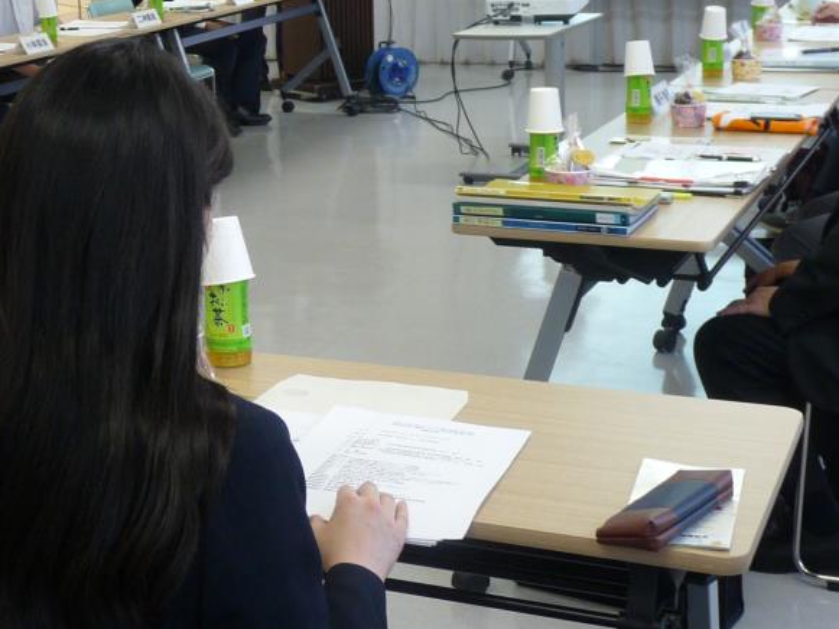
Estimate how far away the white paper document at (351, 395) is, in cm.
201.6
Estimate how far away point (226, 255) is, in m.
2.100
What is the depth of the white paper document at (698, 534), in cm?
157.6
